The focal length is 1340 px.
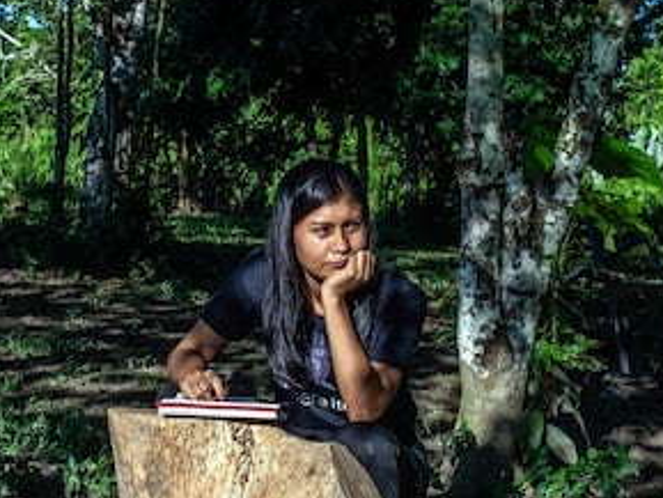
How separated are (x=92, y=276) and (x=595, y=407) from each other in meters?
5.57

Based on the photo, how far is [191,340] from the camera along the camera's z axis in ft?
13.6

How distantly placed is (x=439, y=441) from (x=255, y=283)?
2.66 metres

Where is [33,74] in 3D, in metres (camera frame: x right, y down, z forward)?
(-6.61, -3.86, 29.27)

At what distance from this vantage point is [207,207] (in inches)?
999

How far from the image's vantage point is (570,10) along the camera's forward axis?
1684 cm

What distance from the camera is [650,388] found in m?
8.19

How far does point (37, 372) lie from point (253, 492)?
14.8 feet

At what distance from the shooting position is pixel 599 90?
5.15 metres

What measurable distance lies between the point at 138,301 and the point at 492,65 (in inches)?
231

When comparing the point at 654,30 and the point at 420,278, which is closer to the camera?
the point at 420,278

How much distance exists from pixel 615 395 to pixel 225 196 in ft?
59.2

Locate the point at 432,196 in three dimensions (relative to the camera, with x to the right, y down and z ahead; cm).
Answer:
(158, -84, 2122)

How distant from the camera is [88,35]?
2893 cm

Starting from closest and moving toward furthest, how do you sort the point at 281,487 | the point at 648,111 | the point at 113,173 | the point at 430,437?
the point at 281,487 → the point at 430,437 → the point at 113,173 → the point at 648,111

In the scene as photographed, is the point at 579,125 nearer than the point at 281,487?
No

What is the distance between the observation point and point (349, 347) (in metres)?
3.68

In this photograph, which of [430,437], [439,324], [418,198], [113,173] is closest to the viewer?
[430,437]

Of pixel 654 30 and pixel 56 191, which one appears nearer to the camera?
pixel 56 191

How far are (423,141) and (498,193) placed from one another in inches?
645

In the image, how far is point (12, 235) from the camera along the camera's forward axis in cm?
1257

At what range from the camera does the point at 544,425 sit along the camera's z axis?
560cm

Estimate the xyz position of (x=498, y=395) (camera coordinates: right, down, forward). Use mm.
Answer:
(652, 571, 5369)
